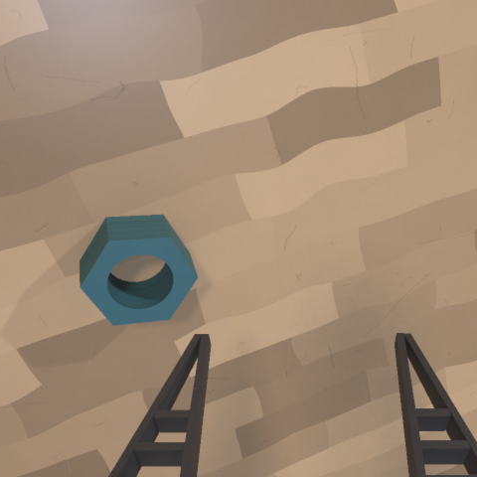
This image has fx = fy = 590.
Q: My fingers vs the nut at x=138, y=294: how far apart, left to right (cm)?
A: It comes to 4.5 cm left.
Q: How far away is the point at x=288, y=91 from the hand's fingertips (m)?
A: roughly 0.066 m
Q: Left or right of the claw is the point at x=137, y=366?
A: Left, no doubt.
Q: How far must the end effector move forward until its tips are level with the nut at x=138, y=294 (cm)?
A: 2.5 cm.
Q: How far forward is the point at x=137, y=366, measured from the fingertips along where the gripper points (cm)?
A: Estimated 2.1 cm.
